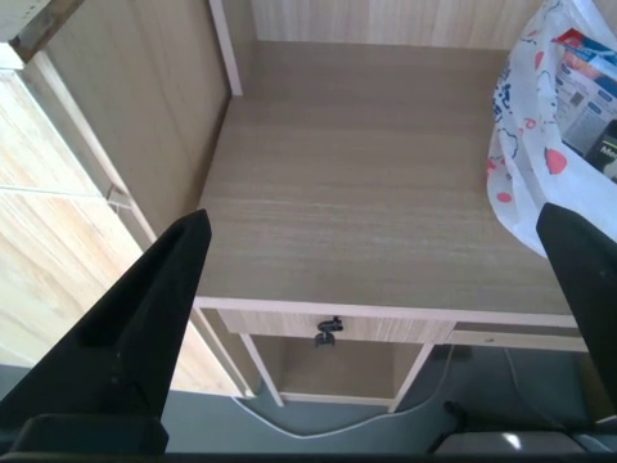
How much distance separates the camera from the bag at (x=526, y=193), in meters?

I'd estimate 0.450 m.

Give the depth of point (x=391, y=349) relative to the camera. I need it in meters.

Roughly 0.981 m.

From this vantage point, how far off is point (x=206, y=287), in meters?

Maybe 0.453 m.

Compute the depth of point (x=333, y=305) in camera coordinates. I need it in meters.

Depth: 0.436 m.

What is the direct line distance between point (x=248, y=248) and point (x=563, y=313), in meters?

Just about 0.336 m.

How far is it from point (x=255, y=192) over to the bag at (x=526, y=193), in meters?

Somewhere around 0.308 m.

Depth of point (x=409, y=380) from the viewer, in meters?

Depth: 0.764 m.

